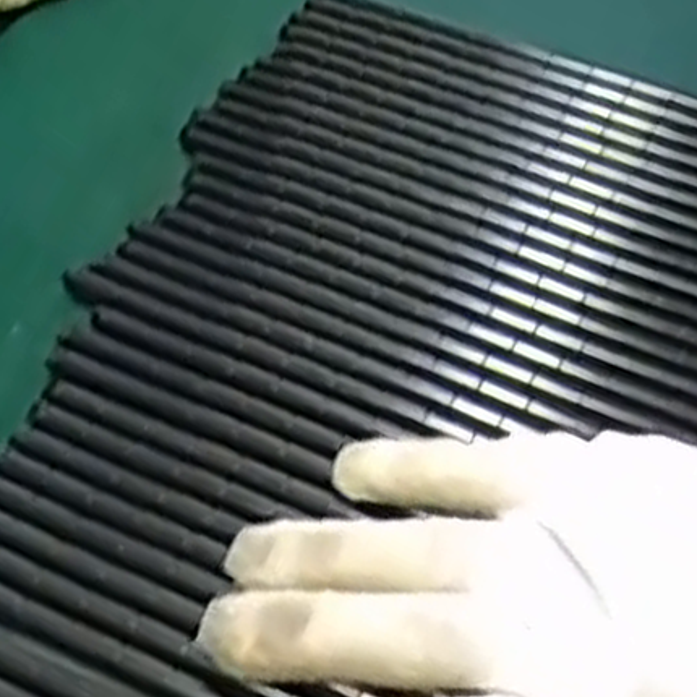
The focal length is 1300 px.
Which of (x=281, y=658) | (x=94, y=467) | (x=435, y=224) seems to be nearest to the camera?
(x=281, y=658)

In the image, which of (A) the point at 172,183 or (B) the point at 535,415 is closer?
(B) the point at 535,415

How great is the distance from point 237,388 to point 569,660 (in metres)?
0.12

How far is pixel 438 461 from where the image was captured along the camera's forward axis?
322 mm

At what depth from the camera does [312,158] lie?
0.40 m

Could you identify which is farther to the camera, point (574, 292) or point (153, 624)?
point (574, 292)

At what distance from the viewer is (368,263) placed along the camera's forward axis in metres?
0.38

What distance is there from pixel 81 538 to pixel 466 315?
0.392ft

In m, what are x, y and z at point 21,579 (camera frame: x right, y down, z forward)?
(-0.080, 0.056, 0.326)

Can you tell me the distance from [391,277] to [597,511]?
0.326 ft

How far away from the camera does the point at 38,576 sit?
1.068 feet

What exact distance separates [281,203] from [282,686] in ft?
0.48

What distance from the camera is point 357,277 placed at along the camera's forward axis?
0.37m

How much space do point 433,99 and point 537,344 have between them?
3.84 inches

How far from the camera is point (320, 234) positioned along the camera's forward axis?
382mm

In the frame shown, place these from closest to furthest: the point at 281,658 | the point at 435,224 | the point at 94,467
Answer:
the point at 281,658 < the point at 94,467 < the point at 435,224

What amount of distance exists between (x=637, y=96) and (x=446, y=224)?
80 mm

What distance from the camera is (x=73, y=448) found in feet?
1.14

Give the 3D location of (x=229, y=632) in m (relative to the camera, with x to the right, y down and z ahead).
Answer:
(-0.027, 0.064, 0.305)

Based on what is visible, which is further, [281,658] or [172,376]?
[172,376]

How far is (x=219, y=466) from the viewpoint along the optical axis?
341 millimetres

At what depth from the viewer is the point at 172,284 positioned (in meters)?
0.37

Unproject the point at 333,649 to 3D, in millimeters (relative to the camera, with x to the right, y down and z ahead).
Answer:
(-3, 66, 296)
